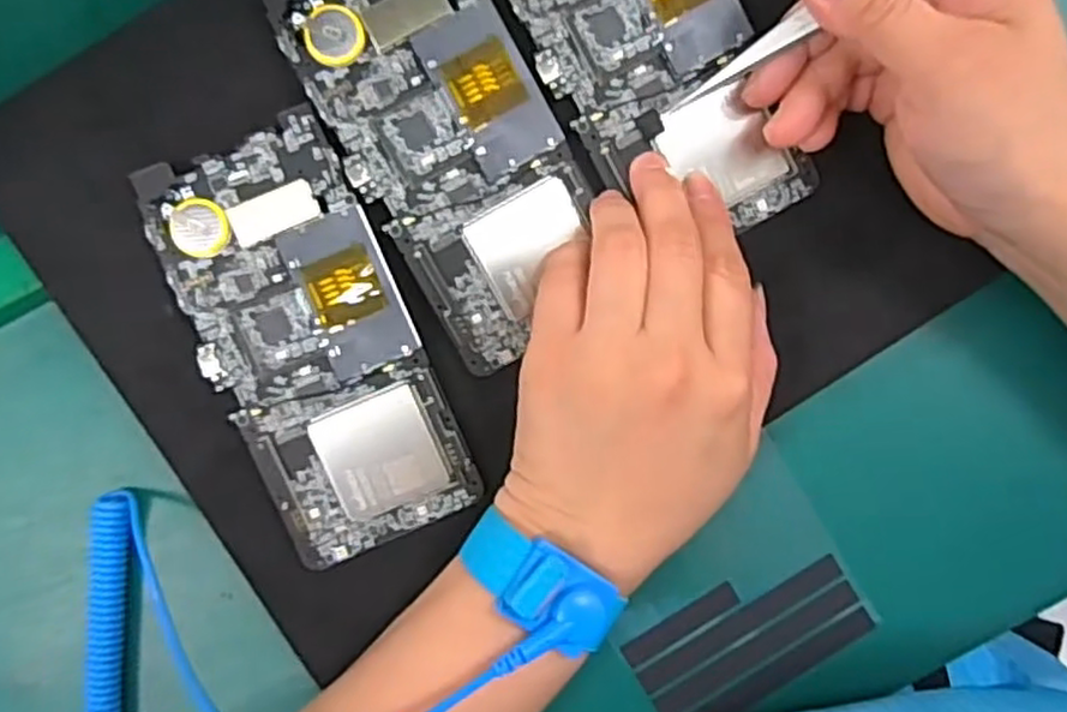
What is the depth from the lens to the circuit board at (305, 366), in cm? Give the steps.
Edges: (226, 153), (392, 541)
Real size across the view ~ 15.3 cm
Size in the image = sqrt((392 - 226)**2 + (541 - 153)**2) = 422 px
Focal length ~ 830 px
Depth = focal length * real size / size in the image = 830 * 15.3 / 422 = 30.1 cm
